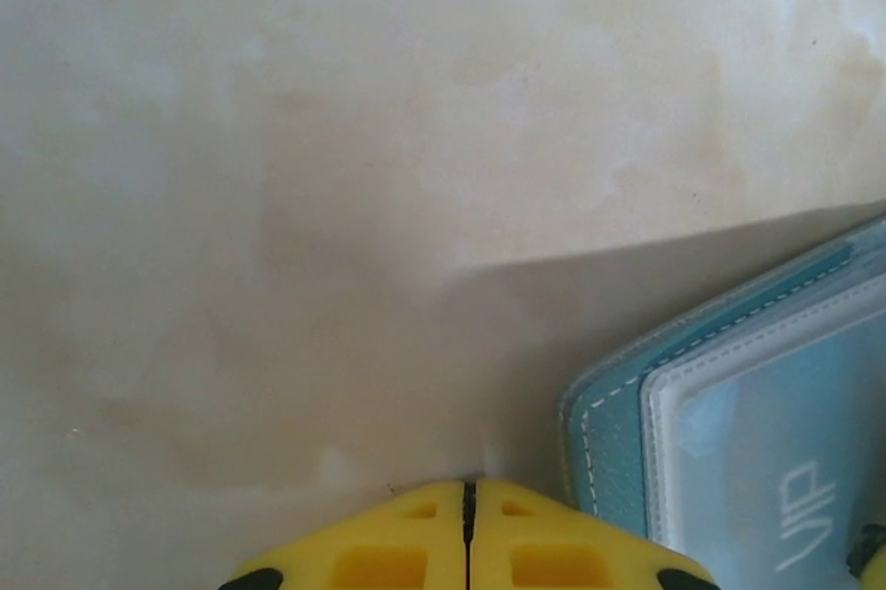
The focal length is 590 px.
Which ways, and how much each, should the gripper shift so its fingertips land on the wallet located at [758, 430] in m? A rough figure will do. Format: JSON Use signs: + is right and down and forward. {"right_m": 0.04, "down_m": -0.02, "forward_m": 0.00}
